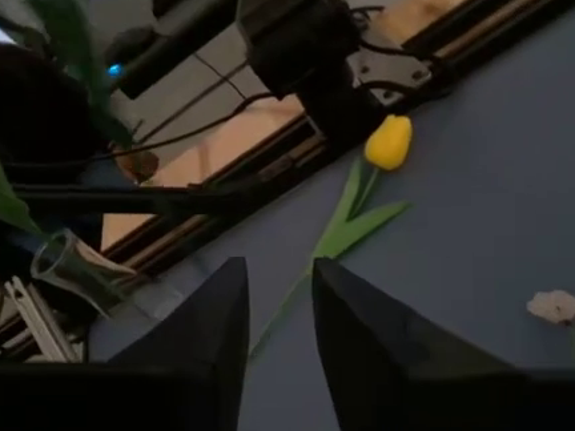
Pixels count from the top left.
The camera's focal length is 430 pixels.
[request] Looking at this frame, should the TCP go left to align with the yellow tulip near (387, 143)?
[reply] no
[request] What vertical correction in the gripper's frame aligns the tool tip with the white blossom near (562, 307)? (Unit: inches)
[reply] Shift 3.2 in down.
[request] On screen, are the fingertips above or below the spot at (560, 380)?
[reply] The fingertips appear above the spot at (560, 380) in the picture.
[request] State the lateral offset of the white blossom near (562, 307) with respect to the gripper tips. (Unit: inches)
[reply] It comes to 6.5 in right.
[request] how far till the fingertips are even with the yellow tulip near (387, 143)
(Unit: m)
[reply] Around 0.250 m to go.
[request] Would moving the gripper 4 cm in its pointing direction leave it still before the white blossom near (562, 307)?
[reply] yes
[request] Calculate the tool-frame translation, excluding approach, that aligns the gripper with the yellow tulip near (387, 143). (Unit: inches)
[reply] It's 4.2 in right and 1.0 in down in the gripper's frame.
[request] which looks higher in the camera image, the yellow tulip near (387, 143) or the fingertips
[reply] The yellow tulip near (387, 143) is higher in the camera image.
